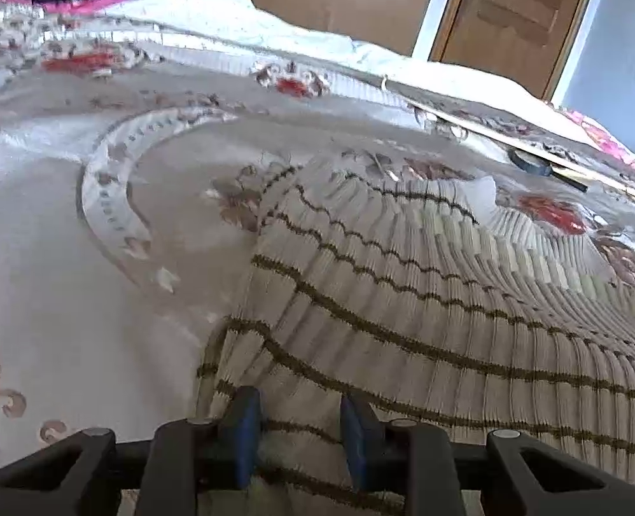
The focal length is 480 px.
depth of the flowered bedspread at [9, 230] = 7.8 in
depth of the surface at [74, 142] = 10.7 in
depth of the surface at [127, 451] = 3.5 in
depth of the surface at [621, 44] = 87.6 in
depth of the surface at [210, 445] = 3.6 in
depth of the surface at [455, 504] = 2.6 in
